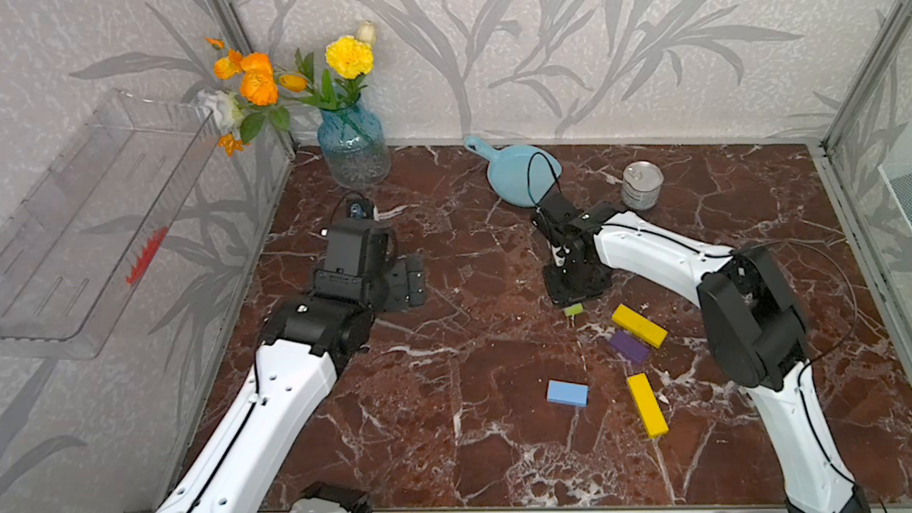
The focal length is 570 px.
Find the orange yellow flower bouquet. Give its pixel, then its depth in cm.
(264, 96), 80.9 cm
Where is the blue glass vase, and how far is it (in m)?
(354, 145), 1.074 m
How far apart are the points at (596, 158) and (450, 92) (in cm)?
33.5
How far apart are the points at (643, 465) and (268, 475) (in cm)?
54.2
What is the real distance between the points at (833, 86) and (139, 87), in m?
1.238
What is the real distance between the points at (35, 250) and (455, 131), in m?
0.750
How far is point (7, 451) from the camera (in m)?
0.620
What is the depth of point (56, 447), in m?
0.679
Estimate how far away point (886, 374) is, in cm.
90.9
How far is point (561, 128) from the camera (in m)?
1.251
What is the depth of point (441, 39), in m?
1.079
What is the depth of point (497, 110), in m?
1.218
